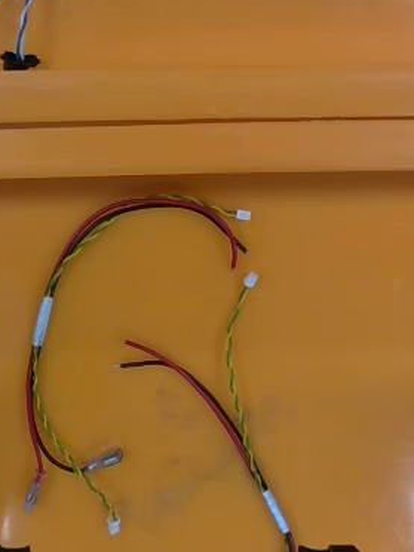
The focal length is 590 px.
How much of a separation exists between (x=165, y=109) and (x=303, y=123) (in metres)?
0.042

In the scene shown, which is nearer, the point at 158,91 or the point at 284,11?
the point at 158,91

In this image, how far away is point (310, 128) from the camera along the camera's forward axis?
17.8cm

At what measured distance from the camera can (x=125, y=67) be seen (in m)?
0.231

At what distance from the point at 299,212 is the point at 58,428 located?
0.146 m

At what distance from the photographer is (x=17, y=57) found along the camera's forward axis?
8.70 inches

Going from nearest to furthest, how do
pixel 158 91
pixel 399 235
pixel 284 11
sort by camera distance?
pixel 158 91 < pixel 284 11 < pixel 399 235

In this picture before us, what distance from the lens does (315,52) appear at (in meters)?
0.234

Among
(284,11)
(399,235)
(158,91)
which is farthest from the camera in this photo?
(399,235)

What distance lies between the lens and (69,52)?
0.229 meters

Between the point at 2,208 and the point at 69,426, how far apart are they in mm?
104

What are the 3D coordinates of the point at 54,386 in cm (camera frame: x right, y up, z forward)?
(-7.0, -5.0, 26.3)

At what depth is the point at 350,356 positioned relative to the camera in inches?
10.48

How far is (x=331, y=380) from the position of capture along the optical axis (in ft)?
0.881

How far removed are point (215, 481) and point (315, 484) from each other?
0.155 feet

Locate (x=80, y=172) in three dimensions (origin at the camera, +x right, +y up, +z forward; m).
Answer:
(-0.039, 0.032, 0.179)

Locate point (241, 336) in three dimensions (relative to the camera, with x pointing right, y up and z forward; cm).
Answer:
(1.5, -2.7, 26.1)

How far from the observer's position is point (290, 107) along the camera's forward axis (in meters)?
0.176

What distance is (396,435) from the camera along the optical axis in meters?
0.277

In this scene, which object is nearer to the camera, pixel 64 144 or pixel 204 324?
pixel 64 144

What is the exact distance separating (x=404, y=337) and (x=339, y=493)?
8.2 cm

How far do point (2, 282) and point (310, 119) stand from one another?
0.149m
